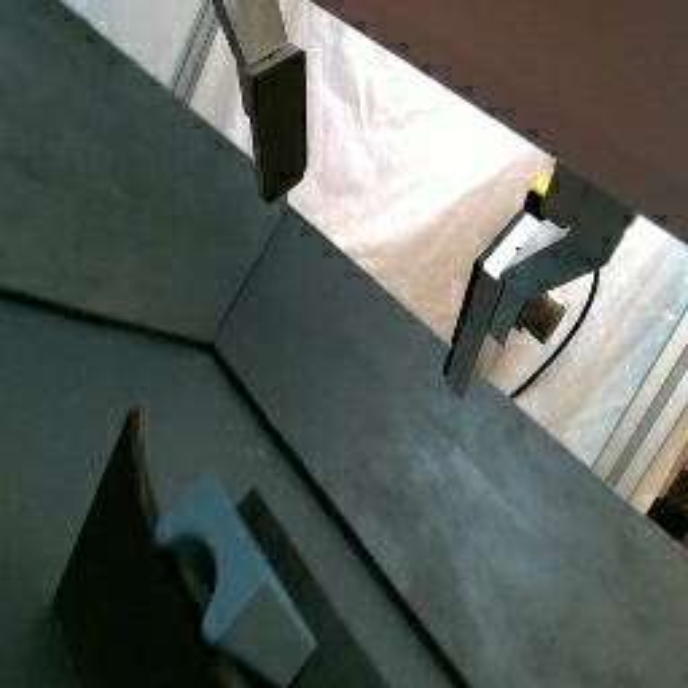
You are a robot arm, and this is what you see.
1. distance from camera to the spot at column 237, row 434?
38.1 centimeters from the camera.
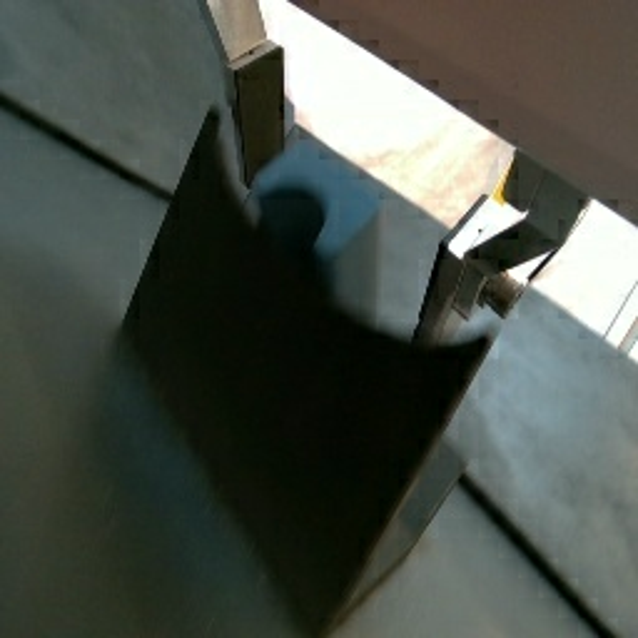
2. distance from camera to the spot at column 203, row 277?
13.9 centimeters from the camera.
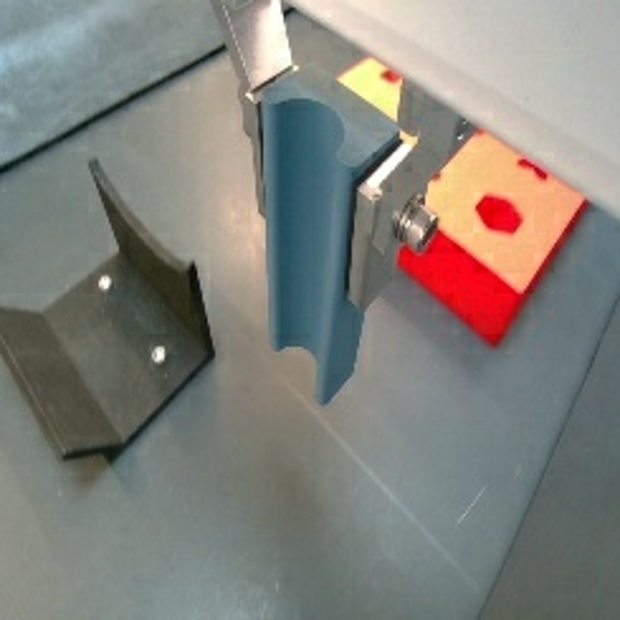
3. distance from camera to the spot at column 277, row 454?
25.9 centimeters from the camera.
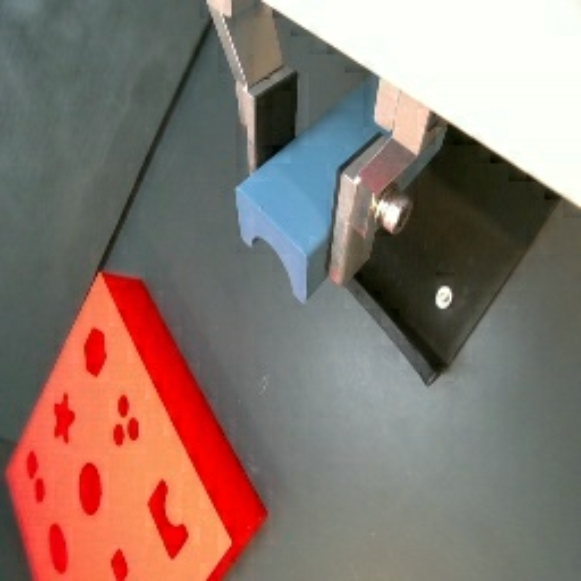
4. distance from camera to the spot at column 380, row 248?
25.7 centimeters from the camera.
